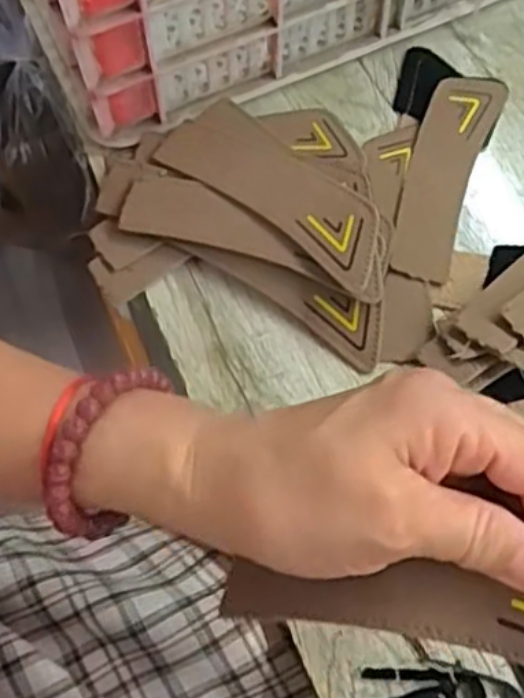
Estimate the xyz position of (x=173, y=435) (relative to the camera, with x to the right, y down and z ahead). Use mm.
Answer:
(-27, 25, 269)

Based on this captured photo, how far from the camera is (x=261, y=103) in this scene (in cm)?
51.9

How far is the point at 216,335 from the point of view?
0.46 metres

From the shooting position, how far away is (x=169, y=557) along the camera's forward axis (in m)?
0.45

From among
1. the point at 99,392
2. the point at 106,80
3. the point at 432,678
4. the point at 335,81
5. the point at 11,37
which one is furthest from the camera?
the point at 11,37

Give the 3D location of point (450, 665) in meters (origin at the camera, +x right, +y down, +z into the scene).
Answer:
(0.086, 0.139, 0.393)

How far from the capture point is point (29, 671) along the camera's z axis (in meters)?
0.40

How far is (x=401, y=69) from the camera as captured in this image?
21.01 inches

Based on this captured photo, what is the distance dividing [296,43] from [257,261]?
0.17 metres

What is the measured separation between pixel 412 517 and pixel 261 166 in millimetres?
276

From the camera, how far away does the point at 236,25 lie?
17.83 inches

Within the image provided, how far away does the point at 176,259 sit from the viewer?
18.49 inches

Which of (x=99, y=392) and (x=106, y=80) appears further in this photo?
(x=106, y=80)

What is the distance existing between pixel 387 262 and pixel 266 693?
22.1cm

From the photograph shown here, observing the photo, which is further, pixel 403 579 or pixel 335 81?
pixel 335 81

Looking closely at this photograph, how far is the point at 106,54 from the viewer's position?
16.93 inches

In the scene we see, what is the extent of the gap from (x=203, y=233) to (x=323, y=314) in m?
0.08

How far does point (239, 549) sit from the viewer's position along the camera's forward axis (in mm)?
265

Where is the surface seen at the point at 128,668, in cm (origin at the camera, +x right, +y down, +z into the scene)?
(-6.0, 14.3, 41.8)

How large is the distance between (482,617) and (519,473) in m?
0.05

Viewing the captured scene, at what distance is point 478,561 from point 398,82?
368 mm

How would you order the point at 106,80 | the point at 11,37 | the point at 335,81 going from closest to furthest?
1. the point at 106,80
2. the point at 335,81
3. the point at 11,37
